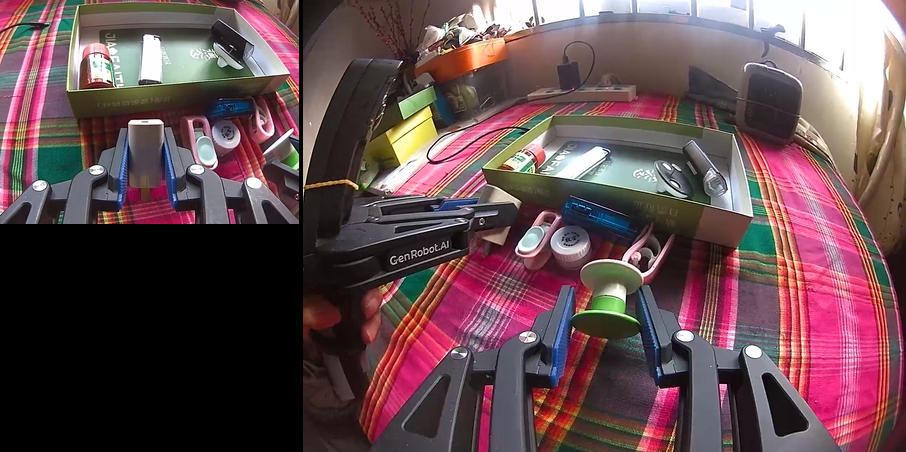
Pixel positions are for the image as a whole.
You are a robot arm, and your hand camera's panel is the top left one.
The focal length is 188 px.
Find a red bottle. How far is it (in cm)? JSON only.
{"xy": [97, 70], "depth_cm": 14.4}
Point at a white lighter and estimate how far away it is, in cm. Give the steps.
Position in the image: (151, 60)
Opposite edges: (141, 59), (162, 61)
Size in pixels = sqrt((162 - 141)**2 + (61 - 59)**2) = 21 px
True size ~ 2.2 cm
Depth = focal length * true size / size in pixels = 188 * 2.2 / 21 = 19.7 cm
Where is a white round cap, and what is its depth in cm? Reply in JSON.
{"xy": [225, 137], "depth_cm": 13.4}
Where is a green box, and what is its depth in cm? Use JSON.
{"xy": [175, 99], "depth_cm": 15.6}
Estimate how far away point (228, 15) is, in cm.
27.0
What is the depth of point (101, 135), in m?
0.14
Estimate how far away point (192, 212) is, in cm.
10.9
